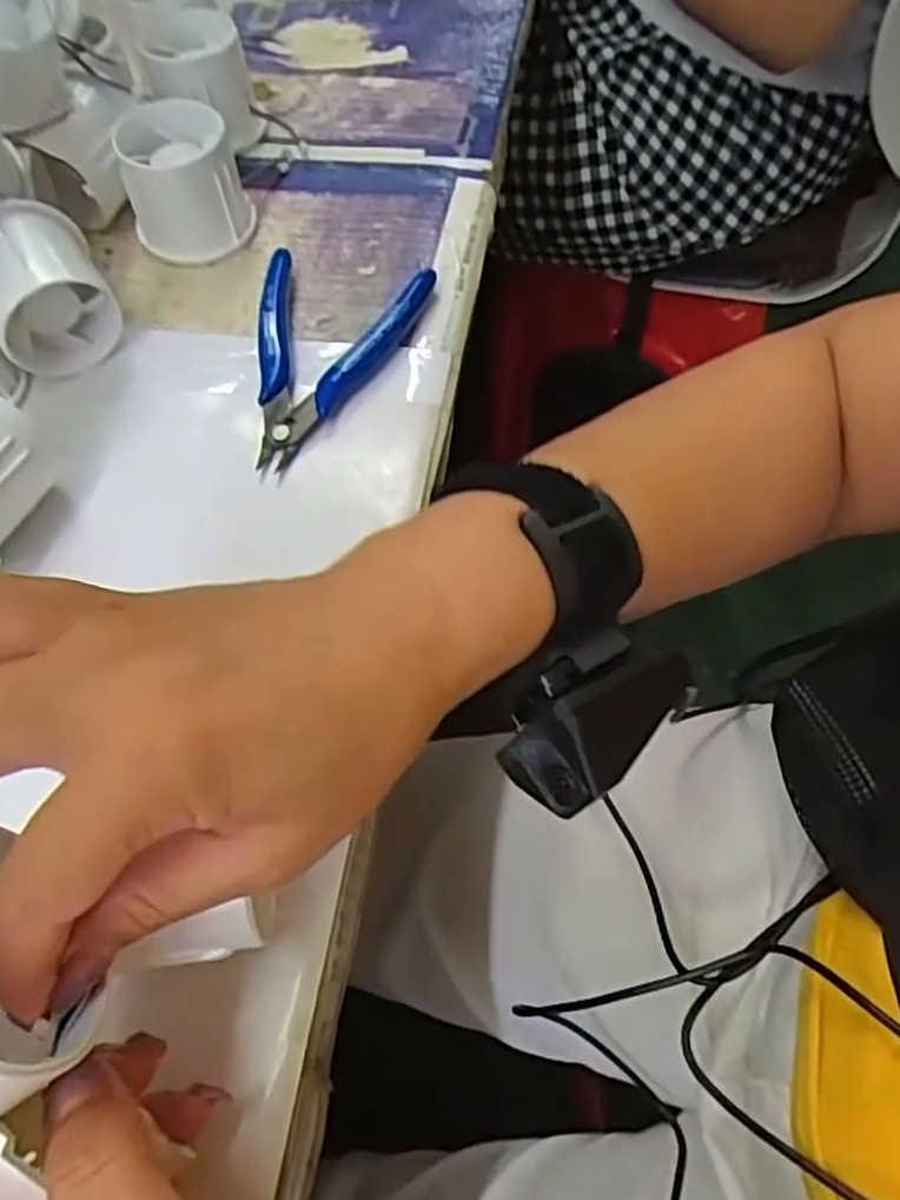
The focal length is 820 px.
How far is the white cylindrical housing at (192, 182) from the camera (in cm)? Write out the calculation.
Opposite edges: (160, 99), (208, 264)
Real size ≈ 8.3 cm
Apparent size = √((208 − 160)² + (264 − 99)²) = 172 px
Depth = focal length × real size ÷ apparent size = 820 × 8.3 ÷ 172 = 39.6 cm
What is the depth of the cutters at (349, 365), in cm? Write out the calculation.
Opposite edges: (436, 272), (258, 458)
Real size ≈ 11.2 cm
Apparent size = √((436 − 258)² + (458 − 272)²) = 257 px
Depth = focal length × real size ÷ apparent size = 820 × 11.2 ÷ 257 = 35.7 cm
